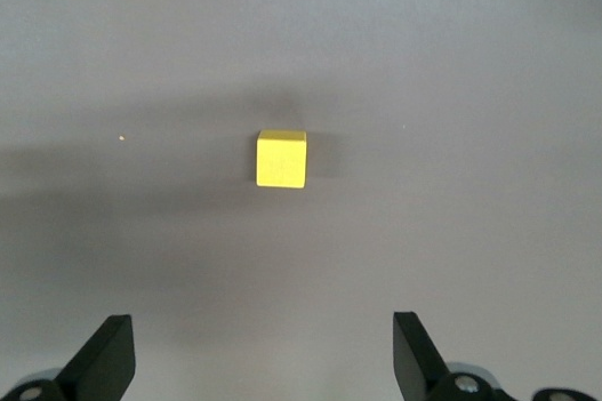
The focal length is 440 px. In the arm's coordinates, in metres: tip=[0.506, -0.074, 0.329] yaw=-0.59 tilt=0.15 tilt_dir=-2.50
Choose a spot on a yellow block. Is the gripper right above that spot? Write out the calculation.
Yellow block: at (281, 147)
Where the gripper would land: (294, 144)
Offset right in the image ≈ -0.013 m
Offset up in the image ≈ -0.003 m
Image right, in the arm's axes = (cos(yaw), sin(yaw)) = (cos(-0.59), sin(-0.59)) = (0.831, -0.556)
Image up, in the arm's axes = (-sin(yaw), cos(yaw)) = (0.556, 0.831)
Move = offset right × image right + offset up × image up = -0.013 × (0.831, -0.556) + (-0.003) × (0.556, 0.831) = (-0.012, 0.005) m
Target = tip + move = (0.506, -0.074) + (-0.012, 0.005) = (0.494, -0.069) m
Distance to move = √((-0.012)² + 0.005²) = 0.013 m
Lined up (within 0.02 m)? 0.013 < 0.02, so yes
